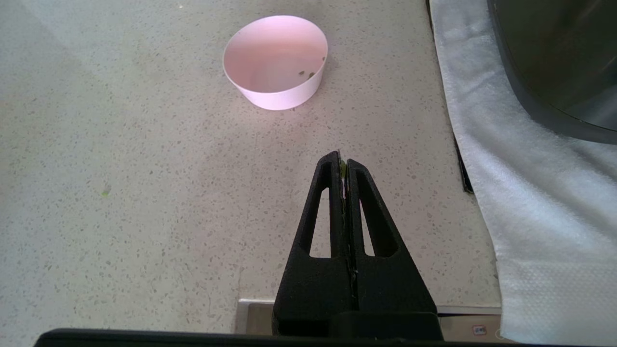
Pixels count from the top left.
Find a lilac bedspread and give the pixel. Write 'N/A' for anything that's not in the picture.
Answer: N/A
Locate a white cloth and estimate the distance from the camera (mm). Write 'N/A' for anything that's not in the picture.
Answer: (520,193), 288mm
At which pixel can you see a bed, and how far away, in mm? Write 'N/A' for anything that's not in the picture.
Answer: N/A
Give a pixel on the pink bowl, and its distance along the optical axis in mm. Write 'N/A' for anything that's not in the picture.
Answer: (274,62), 403mm
